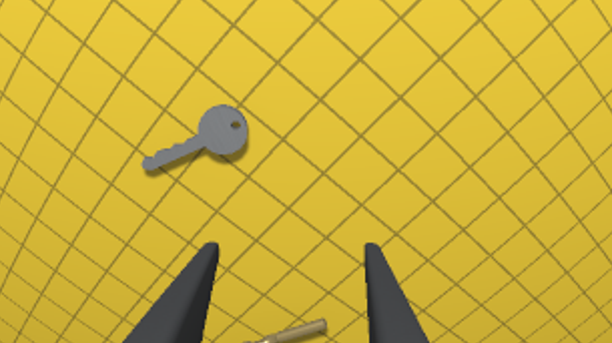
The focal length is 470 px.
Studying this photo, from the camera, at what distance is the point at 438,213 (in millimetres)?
220

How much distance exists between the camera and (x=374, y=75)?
0.19 meters

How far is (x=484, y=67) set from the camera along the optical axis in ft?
0.62

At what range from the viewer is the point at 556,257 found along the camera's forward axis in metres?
0.23

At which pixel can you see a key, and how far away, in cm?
(209, 137), 20.2 cm

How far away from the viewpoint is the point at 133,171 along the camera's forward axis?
0.21m

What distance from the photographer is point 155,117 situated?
0.20m

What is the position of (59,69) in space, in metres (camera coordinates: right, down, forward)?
(-0.112, -0.047, 0.192)

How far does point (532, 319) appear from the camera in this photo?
9.83 inches

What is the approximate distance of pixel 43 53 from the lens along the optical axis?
0.620 feet
